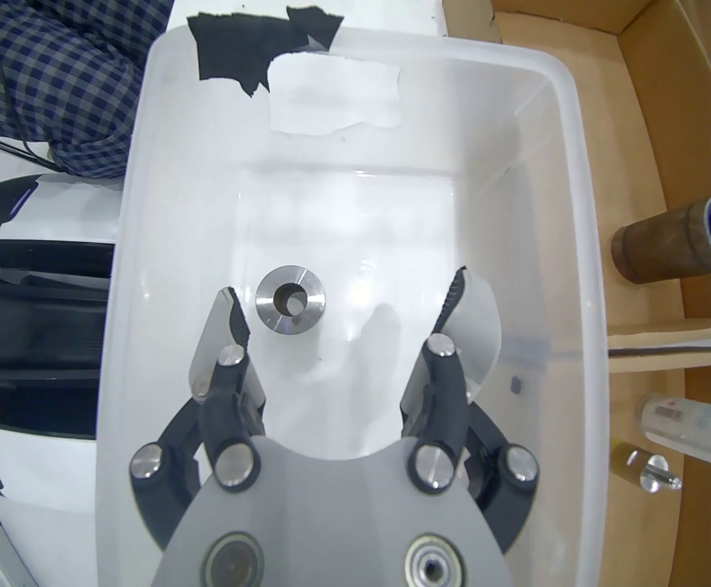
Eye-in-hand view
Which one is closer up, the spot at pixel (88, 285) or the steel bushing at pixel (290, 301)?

The steel bushing at pixel (290, 301)

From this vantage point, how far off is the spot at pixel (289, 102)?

14.6cm

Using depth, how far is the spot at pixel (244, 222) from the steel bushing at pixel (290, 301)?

8.8cm

